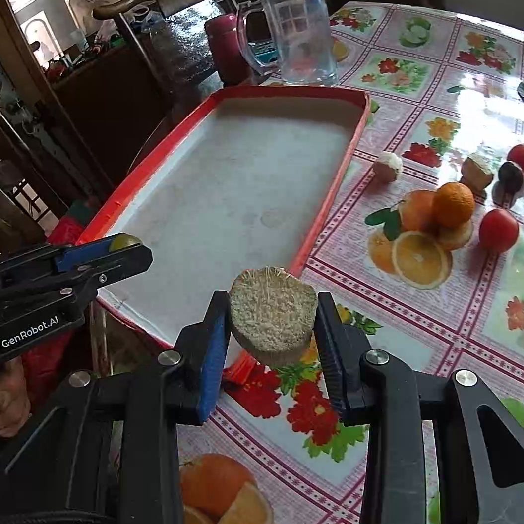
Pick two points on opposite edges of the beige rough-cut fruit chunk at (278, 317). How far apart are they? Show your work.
Actual size: about 2.9 cm
Edge pixels: (230, 309), (313, 324)
Size in pixels = sqrt((313 - 230)^2 + (324 - 309)^2) = 84 px
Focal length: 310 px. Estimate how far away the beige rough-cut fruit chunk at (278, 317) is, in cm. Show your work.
Distance from the camera = focal length * actual size / size in pixels = 310 * 2.9 / 84 = 10.7 cm
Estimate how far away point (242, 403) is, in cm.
16.2
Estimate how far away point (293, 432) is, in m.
0.14
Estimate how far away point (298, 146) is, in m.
0.30
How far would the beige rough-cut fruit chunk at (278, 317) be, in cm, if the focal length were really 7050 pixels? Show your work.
Distance from the camera = focal length * actual size / size in pixels = 7050 * 2.9 / 84 = 243.4 cm
